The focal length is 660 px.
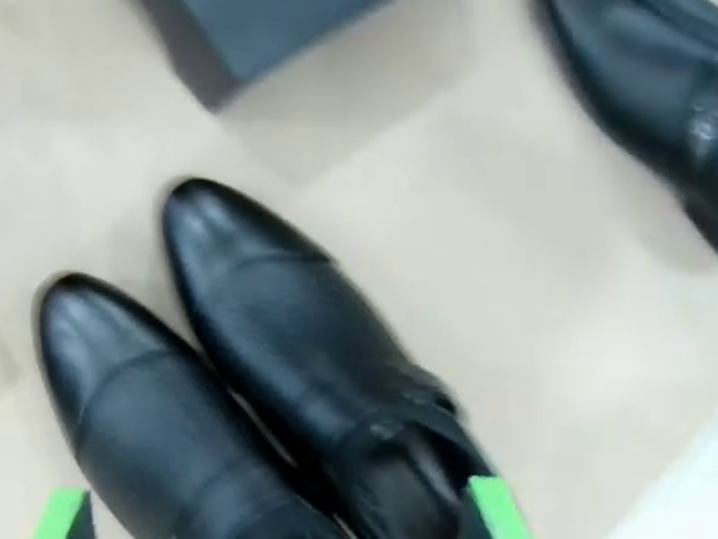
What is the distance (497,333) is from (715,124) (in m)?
0.200

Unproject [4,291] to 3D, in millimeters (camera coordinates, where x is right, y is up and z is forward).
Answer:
(-193, -10, 323)

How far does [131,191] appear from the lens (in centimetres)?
35.1

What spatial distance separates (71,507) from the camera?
12.7 cm

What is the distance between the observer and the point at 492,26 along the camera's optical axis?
43.4cm

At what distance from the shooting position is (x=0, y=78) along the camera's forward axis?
0.343m

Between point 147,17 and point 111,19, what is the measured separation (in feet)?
0.075

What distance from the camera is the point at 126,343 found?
29.4cm

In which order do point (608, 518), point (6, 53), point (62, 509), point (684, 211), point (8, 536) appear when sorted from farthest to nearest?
point (684, 211) > point (608, 518) > point (6, 53) > point (8, 536) > point (62, 509)

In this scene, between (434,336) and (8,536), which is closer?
(8,536)

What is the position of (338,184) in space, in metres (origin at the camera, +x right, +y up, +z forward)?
(-0.012, 0.050, 0.383)

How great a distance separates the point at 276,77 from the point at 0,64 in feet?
0.558

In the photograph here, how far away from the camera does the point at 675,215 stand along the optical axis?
0.448 m

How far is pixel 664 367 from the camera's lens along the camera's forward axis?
42.4cm

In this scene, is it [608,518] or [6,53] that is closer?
[6,53]

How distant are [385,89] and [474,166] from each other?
2.87 inches

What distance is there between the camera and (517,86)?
429 millimetres

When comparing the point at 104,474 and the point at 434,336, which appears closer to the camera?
the point at 104,474

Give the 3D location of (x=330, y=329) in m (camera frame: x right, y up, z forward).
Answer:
(-0.013, -0.028, 0.303)

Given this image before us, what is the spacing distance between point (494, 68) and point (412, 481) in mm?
282

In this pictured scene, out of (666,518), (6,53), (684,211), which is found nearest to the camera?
(6,53)

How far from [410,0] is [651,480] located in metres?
0.362

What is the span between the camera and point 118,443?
0.908 feet
